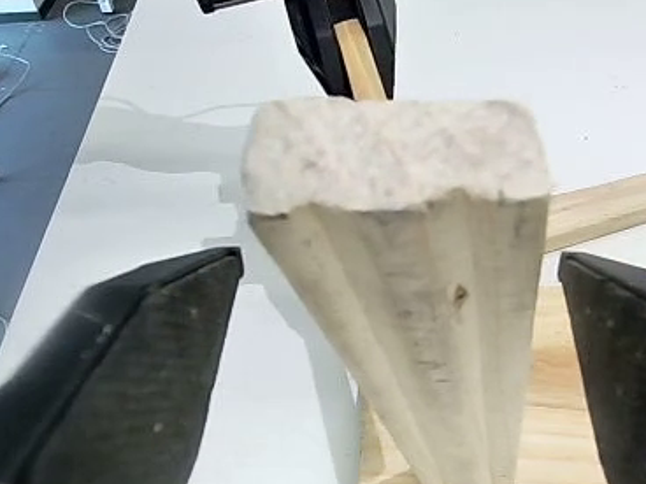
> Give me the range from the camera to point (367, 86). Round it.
20 cm.
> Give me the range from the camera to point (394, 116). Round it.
8 cm.
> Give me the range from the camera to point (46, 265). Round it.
37 cm.
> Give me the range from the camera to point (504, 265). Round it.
8 cm.
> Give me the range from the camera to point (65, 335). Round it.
7 cm.
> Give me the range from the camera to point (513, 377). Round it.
12 cm.
